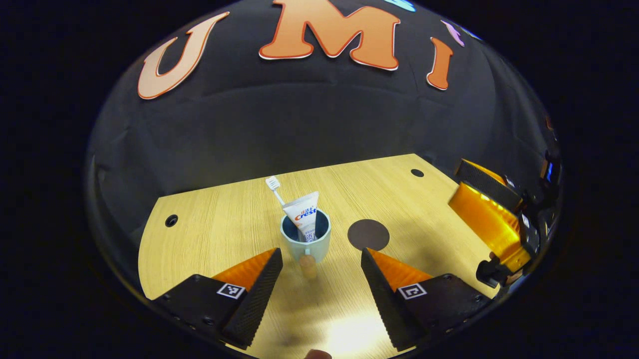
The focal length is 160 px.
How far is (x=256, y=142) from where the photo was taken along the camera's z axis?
40.1cm

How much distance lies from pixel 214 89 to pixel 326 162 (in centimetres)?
42.3

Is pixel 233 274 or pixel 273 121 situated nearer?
pixel 233 274

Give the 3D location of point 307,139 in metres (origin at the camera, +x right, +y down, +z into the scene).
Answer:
(-0.033, -0.145, 0.446)

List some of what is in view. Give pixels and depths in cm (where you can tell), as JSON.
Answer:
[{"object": "toothbrush", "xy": [274, 185], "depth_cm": 22.7}, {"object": "cup", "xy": [305, 240]}, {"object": "desktop", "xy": [214, 224]}, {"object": "coaster", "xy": [368, 234]}]

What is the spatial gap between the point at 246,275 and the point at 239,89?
389 mm

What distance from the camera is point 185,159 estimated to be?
1.151 feet

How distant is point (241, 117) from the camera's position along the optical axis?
32.9cm

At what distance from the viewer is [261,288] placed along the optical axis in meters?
0.079

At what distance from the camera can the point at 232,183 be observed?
0.478 metres

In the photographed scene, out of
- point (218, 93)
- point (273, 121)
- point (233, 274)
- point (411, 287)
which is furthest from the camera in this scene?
point (273, 121)

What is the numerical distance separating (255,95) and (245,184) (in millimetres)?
310

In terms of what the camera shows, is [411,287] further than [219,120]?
No

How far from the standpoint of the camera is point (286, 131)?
0.406 meters

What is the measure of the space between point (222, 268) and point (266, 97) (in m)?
0.449

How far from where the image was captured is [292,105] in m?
0.354

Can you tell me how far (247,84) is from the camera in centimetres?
26.7

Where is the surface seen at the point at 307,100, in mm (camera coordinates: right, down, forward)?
(-31, -239, 356)
